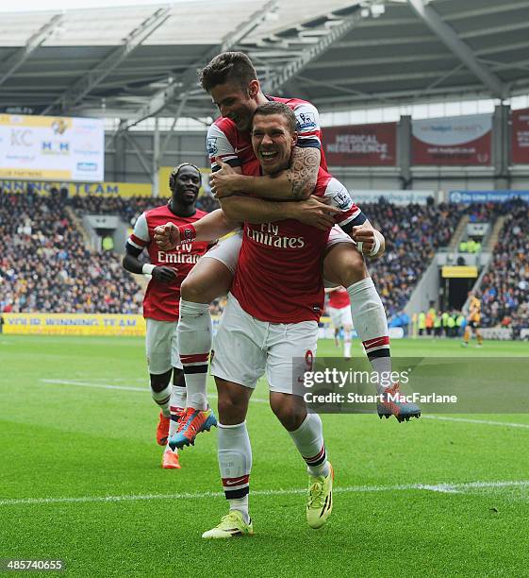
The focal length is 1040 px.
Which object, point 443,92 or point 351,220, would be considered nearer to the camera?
point 351,220

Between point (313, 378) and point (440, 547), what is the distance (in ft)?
3.93

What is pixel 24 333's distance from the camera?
42156 mm

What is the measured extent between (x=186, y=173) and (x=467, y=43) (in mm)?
43174

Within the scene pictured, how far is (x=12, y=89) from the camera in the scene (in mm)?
53781

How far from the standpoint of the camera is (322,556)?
552 cm

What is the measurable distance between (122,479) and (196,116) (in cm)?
5430

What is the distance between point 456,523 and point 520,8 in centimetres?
4279

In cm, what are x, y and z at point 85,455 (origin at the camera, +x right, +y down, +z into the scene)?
(-166, 154, 962)

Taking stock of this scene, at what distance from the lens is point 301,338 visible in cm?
621

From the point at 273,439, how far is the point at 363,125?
51587 millimetres

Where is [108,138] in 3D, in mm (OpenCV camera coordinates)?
(-9217, -8910, 61719)

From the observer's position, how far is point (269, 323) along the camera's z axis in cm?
623

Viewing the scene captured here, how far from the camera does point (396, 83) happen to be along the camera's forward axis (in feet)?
192

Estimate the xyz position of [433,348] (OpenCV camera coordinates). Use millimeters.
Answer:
(5625, 1964, 34719)

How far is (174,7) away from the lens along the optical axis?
46.2m

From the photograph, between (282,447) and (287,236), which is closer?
(287,236)

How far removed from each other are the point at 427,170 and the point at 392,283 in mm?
11266

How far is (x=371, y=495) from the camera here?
7.52 meters

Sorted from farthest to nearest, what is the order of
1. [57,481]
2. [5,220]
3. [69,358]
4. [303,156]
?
1. [5,220]
2. [69,358]
3. [57,481]
4. [303,156]

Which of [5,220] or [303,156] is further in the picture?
[5,220]

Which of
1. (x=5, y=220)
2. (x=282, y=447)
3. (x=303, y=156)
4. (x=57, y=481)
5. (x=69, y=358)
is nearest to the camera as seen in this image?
(x=303, y=156)

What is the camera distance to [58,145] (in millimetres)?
50281
